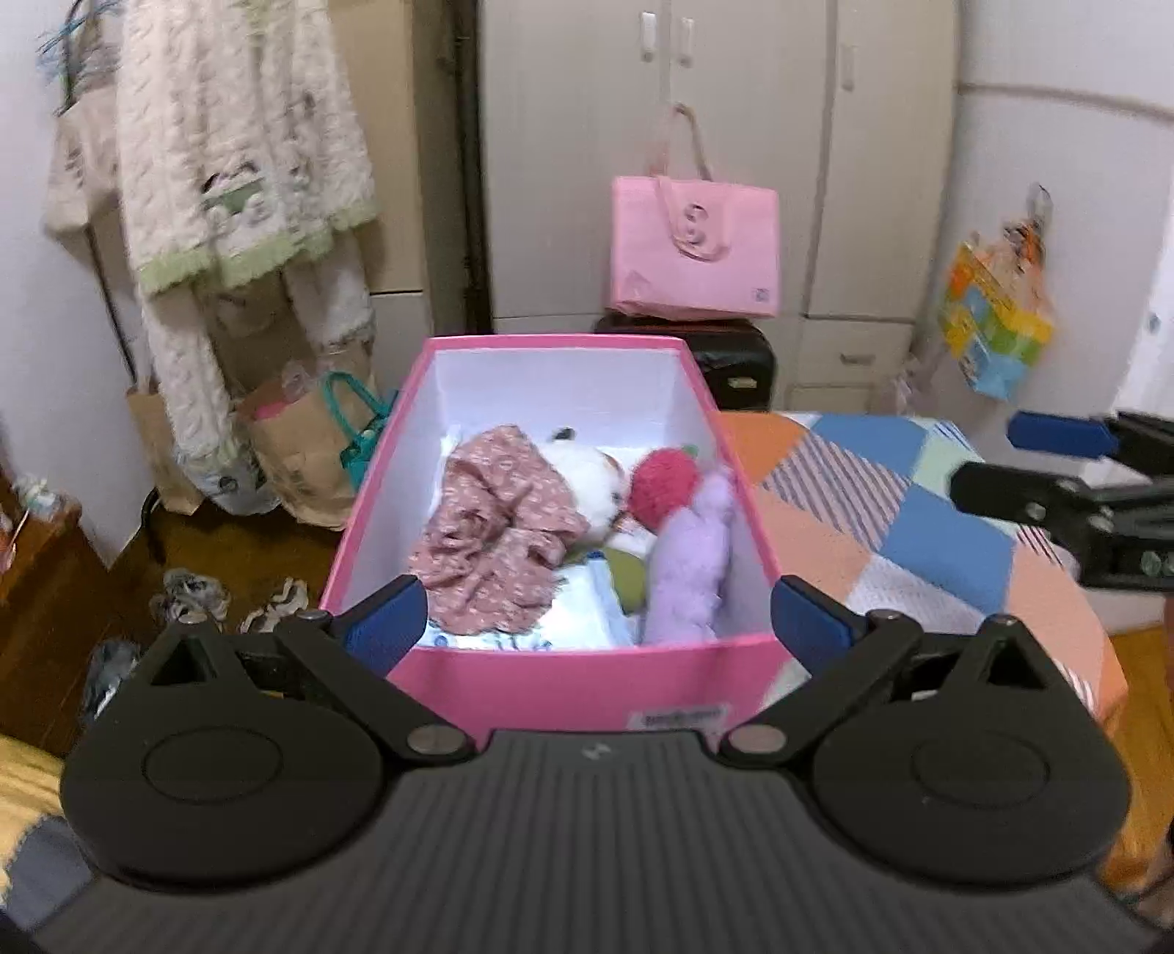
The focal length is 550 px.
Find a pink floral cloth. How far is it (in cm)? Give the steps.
Location: (503, 525)
Opposite edges: (450, 632), (538, 452)
Size in the image = √((538 - 450)² + (632 - 452)²) = 200 px
True size ≈ 11.3 cm
Depth = focal length · true size / size in the image = 550 · 11.3 / 200 = 31.1 cm
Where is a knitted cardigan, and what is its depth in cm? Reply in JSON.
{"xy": [242, 150], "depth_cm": 62.5}
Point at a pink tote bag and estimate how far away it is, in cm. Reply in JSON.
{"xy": [695, 246], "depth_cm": 95.2}
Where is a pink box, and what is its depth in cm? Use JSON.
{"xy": [625, 392], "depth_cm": 45.4}
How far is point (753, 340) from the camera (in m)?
1.012
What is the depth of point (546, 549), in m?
0.292
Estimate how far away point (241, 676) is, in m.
0.068
